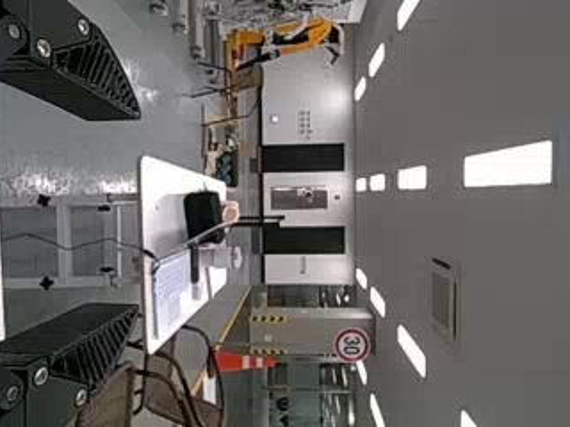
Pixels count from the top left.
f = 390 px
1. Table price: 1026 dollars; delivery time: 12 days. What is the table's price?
1026 dollars
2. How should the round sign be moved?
hold it by its pole
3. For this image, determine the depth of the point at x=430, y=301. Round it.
Approximately 4.7 metres
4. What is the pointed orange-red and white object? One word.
cone
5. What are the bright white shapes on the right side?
ceiling lights
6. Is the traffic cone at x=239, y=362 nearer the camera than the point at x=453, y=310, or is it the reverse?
The point at x=453, y=310
